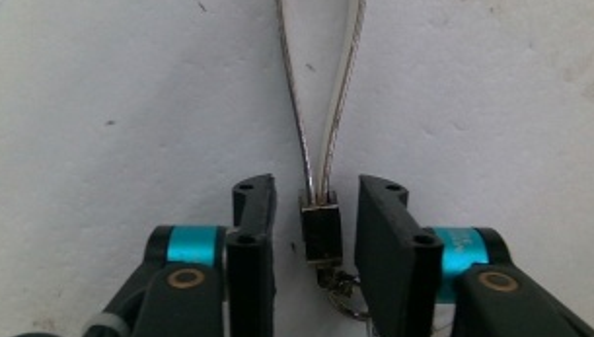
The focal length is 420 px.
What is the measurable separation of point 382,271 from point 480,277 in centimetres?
1.7

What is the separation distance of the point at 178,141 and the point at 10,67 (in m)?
0.049

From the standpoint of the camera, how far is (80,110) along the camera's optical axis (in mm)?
110

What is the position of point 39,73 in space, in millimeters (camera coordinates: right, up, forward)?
(-68, 25, 109)

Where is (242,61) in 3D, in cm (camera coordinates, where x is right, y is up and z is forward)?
(-1.4, 2.7, 11.0)

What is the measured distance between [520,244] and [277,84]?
7.7cm

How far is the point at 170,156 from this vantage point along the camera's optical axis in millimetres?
112

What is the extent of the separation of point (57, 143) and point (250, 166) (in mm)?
53

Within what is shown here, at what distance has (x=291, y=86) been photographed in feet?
0.361

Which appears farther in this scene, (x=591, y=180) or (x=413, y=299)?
(x=591, y=180)

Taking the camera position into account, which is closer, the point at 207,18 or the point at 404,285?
the point at 404,285

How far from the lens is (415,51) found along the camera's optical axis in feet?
0.362

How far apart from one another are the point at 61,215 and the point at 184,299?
6.9 cm

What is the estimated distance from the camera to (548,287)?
11.5cm

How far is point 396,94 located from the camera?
0.111 metres

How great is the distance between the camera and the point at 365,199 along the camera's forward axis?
9.4cm

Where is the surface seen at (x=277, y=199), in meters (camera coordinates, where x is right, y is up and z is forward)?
(-0.005, -0.008, 0.113)

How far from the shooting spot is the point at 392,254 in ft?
0.248

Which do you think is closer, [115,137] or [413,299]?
[413,299]

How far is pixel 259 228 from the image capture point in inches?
2.87

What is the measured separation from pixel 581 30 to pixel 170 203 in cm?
11.4
